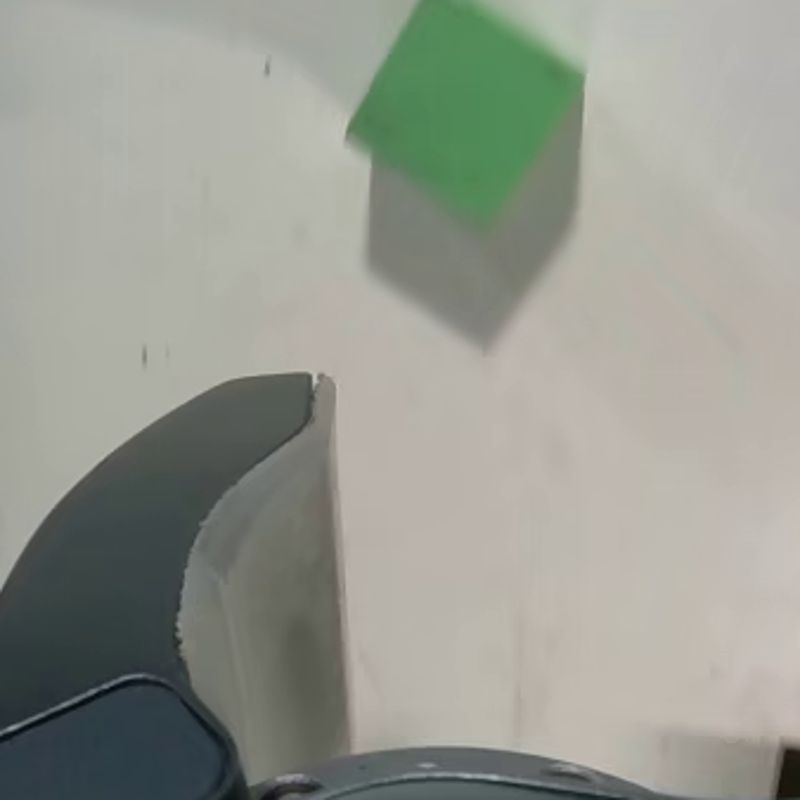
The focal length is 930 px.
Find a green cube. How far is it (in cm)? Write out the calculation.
Position in the image: (465, 102)
Edge pixels: (388, 55), (538, 155)
Size in pixels = √((538 - 388)² + (155 - 55)²) = 180 px
Actual size ≈ 4.0 cm
Distance from the camera = focal length × actual size / size in pixels = 930 × 4.0 / 180 = 20.7 cm
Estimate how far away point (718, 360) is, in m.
0.249
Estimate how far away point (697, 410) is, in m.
0.254
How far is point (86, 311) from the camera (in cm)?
29.0
